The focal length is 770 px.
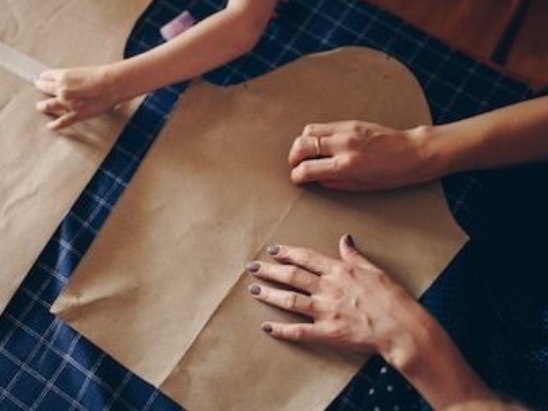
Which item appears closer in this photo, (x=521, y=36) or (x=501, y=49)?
(x=501, y=49)

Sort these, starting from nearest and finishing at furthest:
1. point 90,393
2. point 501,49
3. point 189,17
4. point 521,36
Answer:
point 90,393 < point 189,17 < point 501,49 < point 521,36

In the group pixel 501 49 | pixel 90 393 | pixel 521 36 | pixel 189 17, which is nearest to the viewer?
pixel 90 393

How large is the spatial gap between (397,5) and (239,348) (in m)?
1.14

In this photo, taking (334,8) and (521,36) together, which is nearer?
(334,8)

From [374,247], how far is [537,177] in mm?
213

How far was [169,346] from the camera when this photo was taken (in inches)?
30.0

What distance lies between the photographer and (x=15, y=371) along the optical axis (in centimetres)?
74

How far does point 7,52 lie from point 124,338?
0.36 m

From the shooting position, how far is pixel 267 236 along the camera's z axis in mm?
816

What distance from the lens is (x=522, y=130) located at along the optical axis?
85 cm

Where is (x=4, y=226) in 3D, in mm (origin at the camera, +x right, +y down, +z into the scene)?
(-285, 23, 789)

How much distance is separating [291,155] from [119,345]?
270mm

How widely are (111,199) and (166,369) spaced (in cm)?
19

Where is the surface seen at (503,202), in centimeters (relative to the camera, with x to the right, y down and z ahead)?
(25, 0, 88)

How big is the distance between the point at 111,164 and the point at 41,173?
0.25ft

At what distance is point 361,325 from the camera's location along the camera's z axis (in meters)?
0.77

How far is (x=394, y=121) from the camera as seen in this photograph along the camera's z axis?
89 cm

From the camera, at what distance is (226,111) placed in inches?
34.0

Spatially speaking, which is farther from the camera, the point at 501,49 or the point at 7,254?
the point at 501,49

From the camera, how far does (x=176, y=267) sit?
79cm

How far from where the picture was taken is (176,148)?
0.84m

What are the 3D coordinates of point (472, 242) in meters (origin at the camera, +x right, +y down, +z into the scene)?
(0.21, 0.04, 0.84)
